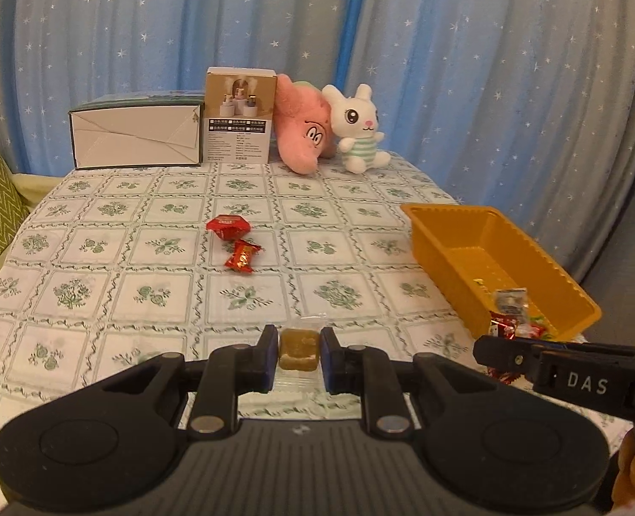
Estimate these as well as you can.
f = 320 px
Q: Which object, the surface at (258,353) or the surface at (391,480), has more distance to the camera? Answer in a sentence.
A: The more distant is the surface at (258,353).
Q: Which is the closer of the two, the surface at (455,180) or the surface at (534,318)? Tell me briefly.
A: The surface at (534,318), I think.
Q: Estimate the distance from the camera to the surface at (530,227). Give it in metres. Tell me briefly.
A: Approximately 1.062 m.
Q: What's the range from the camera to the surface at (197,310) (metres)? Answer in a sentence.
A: Its depth is about 0.302 m.
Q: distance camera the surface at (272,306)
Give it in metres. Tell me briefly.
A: About 0.326 m.
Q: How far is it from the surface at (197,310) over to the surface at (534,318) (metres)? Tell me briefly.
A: Roughly 0.420 m.
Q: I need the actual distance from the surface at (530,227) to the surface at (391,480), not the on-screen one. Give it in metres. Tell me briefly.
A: Around 1.328 m.
